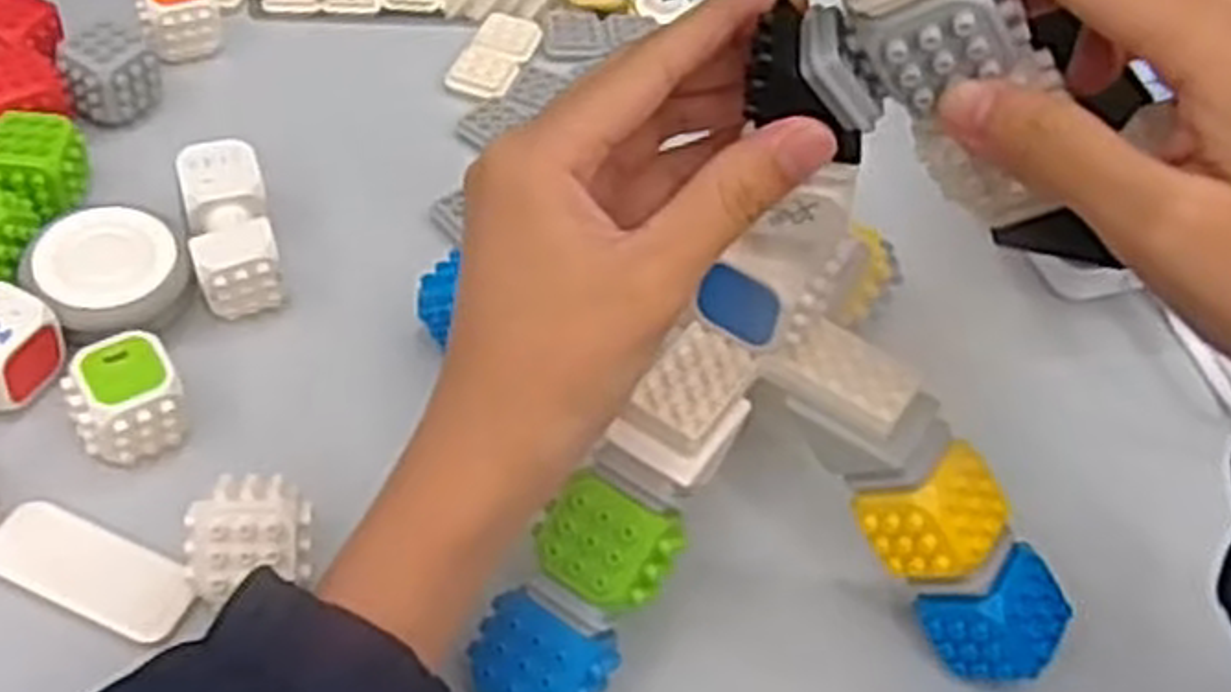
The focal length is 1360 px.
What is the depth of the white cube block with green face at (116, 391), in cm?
44.8
